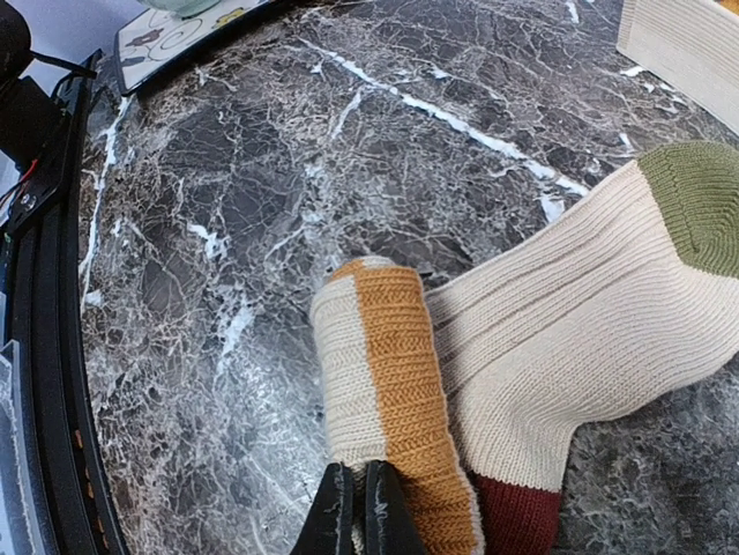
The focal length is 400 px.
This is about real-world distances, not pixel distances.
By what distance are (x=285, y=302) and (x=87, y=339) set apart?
109 millimetres

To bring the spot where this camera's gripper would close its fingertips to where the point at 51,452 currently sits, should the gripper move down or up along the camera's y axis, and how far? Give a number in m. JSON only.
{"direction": "down", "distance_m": 0.031}

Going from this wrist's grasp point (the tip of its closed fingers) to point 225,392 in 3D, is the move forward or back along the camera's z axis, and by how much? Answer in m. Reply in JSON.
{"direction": "forward", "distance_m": 0.036}

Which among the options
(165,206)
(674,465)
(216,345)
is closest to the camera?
(674,465)

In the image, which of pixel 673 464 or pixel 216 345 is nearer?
pixel 673 464

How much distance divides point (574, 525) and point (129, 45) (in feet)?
1.49

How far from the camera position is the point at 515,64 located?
169 millimetres

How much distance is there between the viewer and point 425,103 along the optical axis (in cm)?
16.9

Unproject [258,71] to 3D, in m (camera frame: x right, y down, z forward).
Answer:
(-0.063, -0.129, 0.219)

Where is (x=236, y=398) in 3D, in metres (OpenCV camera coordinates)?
(-0.042, 0.041, 0.128)

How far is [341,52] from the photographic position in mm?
206

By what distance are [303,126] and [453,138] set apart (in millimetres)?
73

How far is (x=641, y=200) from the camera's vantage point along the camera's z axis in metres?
0.11

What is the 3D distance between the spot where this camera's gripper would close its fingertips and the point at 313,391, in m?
0.04

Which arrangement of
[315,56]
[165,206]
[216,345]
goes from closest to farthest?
[216,345], [165,206], [315,56]

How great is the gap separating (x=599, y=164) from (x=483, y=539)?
138 millimetres

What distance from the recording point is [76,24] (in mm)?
346

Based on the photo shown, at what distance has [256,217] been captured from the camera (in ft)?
0.53

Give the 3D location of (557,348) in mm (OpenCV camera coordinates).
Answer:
(54, 19, 98)

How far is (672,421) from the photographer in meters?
0.09

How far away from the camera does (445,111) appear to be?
0.536ft

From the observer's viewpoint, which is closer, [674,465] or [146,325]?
[674,465]

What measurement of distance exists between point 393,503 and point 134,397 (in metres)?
0.12

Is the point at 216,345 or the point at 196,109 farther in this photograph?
the point at 196,109

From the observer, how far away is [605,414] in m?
0.09

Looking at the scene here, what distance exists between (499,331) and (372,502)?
6.0 cm

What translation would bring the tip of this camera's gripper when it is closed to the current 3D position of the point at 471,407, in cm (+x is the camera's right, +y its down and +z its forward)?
(3.0, -1.7, 0.5)
